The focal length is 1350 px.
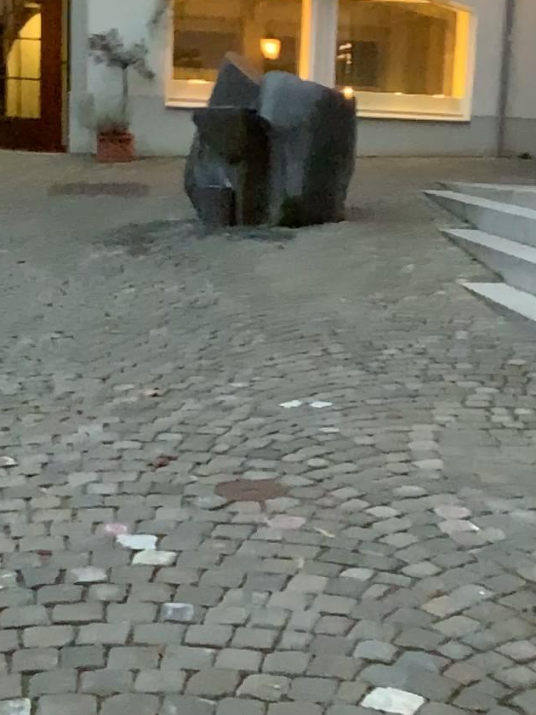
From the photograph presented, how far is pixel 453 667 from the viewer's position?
2.80 m

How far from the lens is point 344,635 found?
2.95 metres

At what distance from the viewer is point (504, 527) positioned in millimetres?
3609

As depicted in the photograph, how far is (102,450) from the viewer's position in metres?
4.23

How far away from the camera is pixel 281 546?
11.4 feet

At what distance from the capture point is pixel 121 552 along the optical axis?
3398 millimetres

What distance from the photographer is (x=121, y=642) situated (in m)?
2.91
